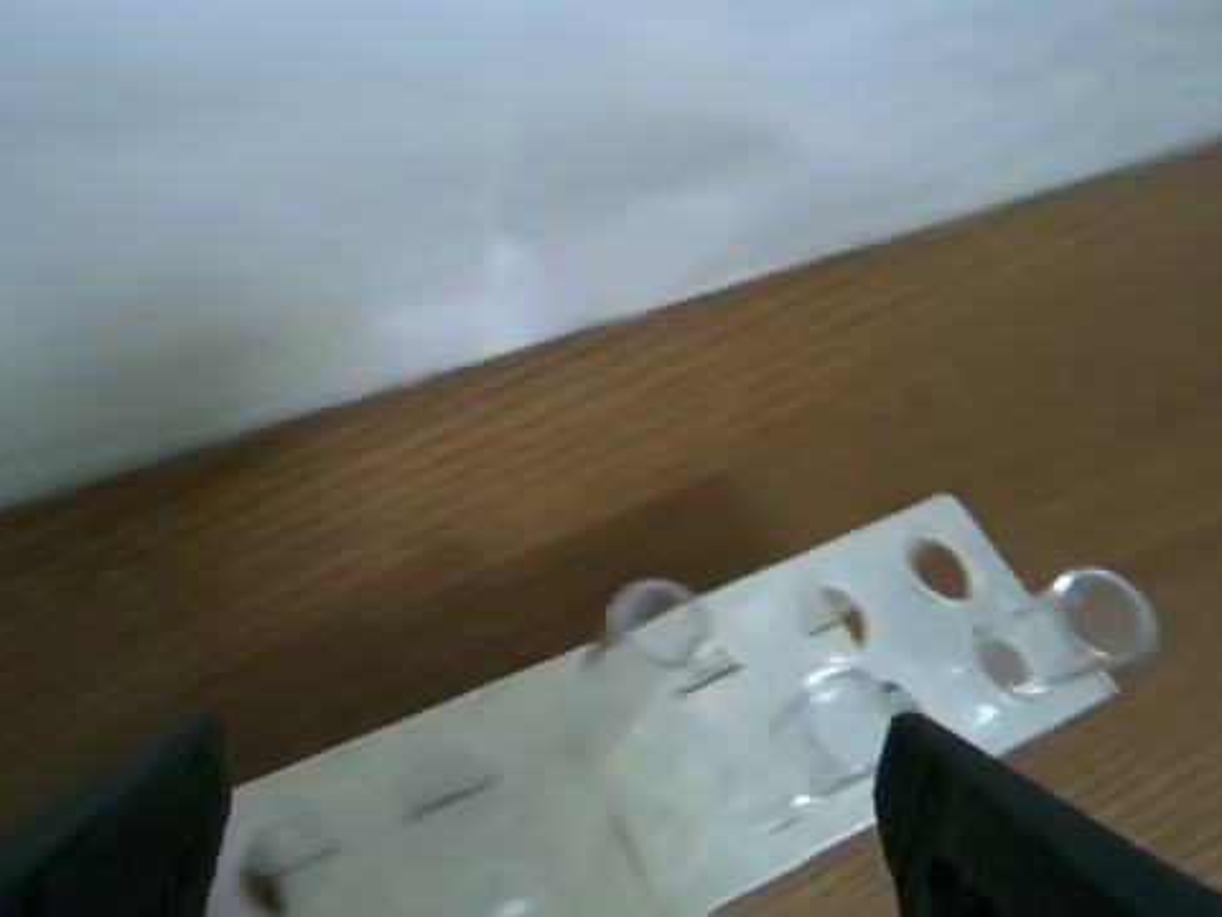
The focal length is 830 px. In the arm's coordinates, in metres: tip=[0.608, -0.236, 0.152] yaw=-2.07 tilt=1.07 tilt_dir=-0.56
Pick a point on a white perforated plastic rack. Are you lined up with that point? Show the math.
White perforated plastic rack: pixel (630, 780)
Going straight down, the gripper lands at: (524, 852)
Error right in the image ≈ 0.019 m
Error up in the image ≈ 0.014 m
Image right, in the arm's axes = (cos(yaw), sin(yaw)) = (cos(-2.07), sin(-2.07)) = (-0.479, -0.878)
Image up, in the arm's axes = (-sin(yaw), cos(yaw)) = (0.878, -0.479)
Move = error right * image right + error up * image up = 0.019 * (-0.479, -0.878) + 0.014 * (0.878, -0.479) = (0.003, -0.023) m
New position = tip + move = (0.608, -0.236) + (0.003, -0.023) = (0.611, -0.259) m
Length of the move = sqrt(0.003^2 + (-0.023)^2) = 0.023 m
Lined up (within 0.02 m)? 0.023 >= 0.02, so no
